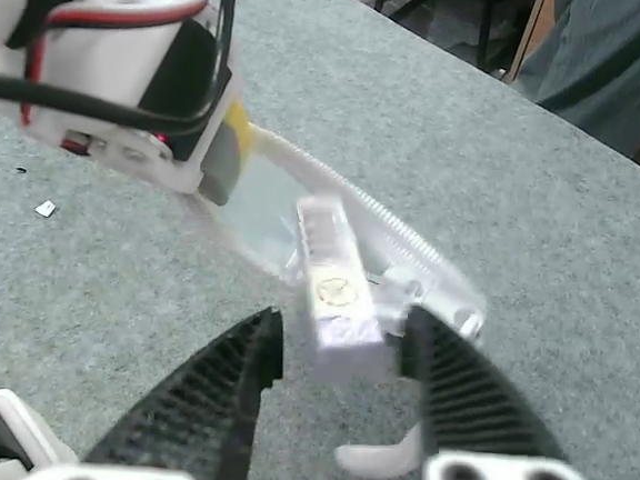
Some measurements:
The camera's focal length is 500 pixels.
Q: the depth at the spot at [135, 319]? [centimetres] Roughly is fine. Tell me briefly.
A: Looks like 34 centimetres.
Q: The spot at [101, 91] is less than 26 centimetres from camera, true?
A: Yes
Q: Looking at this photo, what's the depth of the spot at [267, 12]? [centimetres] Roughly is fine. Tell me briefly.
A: I'd estimate 55 centimetres.
